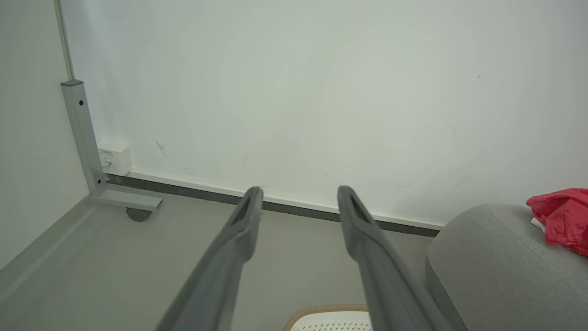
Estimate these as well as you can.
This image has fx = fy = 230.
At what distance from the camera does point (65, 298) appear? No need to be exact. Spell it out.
Forty-five centimetres.

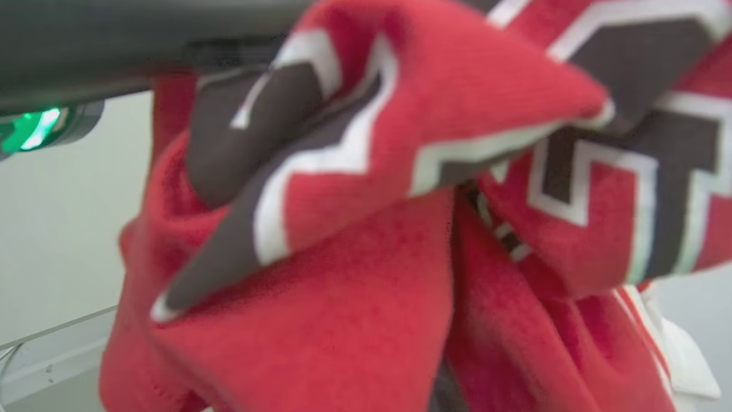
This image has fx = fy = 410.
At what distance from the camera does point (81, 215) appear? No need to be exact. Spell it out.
Fifty-seven centimetres.

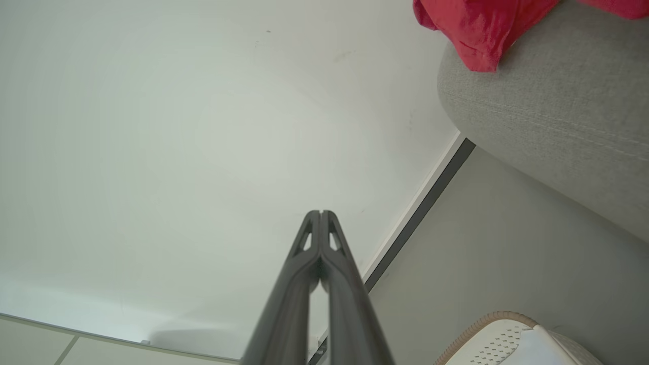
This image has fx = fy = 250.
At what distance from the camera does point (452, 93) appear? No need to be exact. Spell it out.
Thirty-two centimetres.

